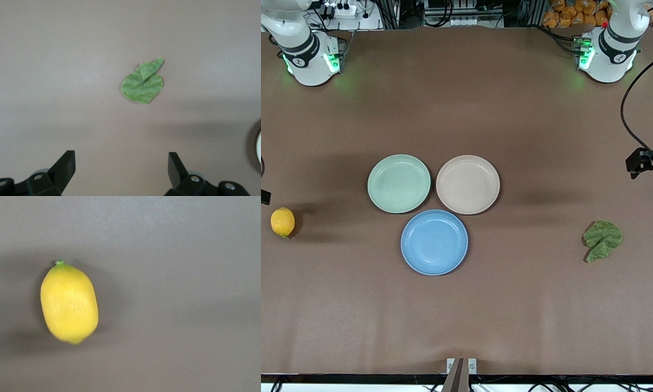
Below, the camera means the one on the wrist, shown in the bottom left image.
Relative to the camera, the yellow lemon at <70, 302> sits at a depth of 28 centimeters.
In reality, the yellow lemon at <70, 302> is 6 centimeters wide.
